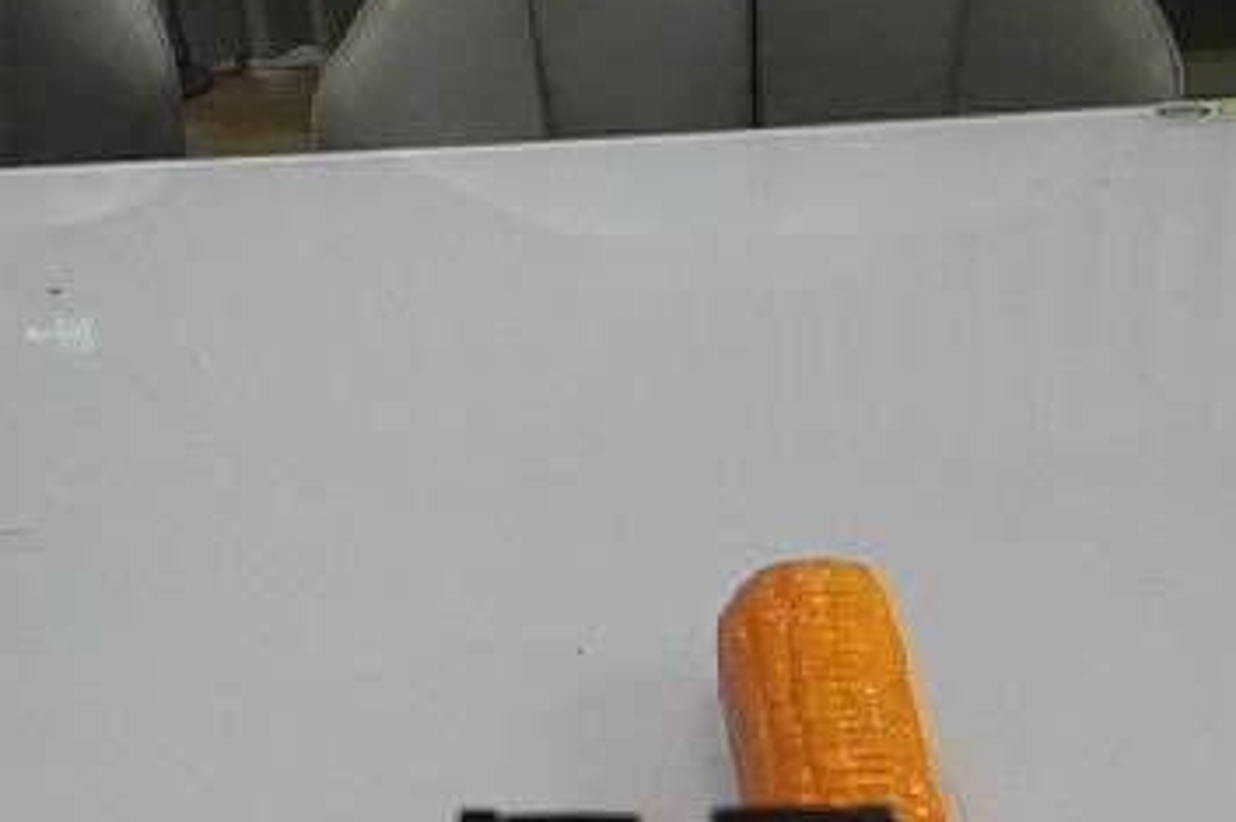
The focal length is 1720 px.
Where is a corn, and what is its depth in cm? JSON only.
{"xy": [814, 669], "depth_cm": 36.9}
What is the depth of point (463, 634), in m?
0.467
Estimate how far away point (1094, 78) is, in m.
0.901
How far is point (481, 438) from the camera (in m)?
0.572
